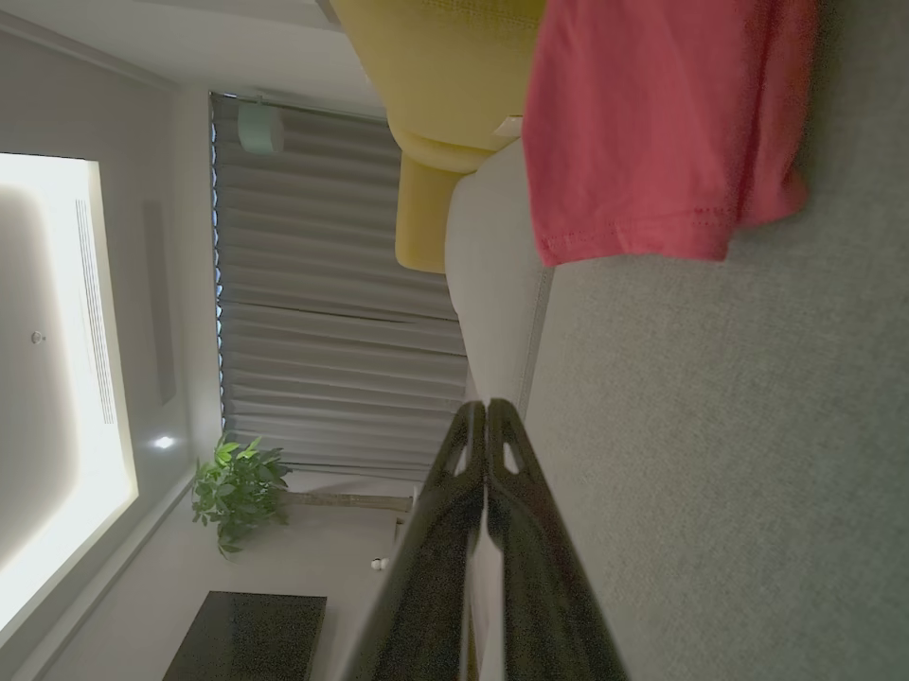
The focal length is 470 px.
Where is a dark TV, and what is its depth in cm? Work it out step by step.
Location: (251, 635)
Opposite edges: (186, 636), (317, 636)
Size in the image = 317 - 186 = 131 px
Actual size ≈ 71.4 cm
Depth = focal length · actual size / size in the image = 470 · 71.4 / 131 = 256.2 cm
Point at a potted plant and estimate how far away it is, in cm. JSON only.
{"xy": [239, 483], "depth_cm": 340.0}
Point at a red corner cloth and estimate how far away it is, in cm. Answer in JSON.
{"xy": [664, 116], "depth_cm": 18.2}
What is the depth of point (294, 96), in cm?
302.3
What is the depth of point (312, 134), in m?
3.452
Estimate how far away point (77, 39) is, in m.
2.097
